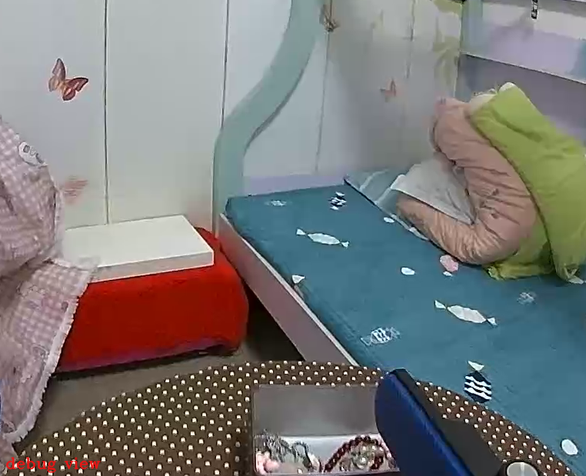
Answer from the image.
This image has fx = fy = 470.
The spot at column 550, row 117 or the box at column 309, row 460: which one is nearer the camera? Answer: box at column 309, row 460
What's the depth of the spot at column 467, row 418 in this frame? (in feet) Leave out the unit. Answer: 1.5
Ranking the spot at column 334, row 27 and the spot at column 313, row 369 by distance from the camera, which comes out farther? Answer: spot at column 334, row 27
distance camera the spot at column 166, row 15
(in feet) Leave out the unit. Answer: 4.4
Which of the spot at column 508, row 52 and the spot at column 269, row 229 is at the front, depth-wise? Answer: spot at column 269, row 229
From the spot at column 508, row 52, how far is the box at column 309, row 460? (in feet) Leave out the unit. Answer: 6.2
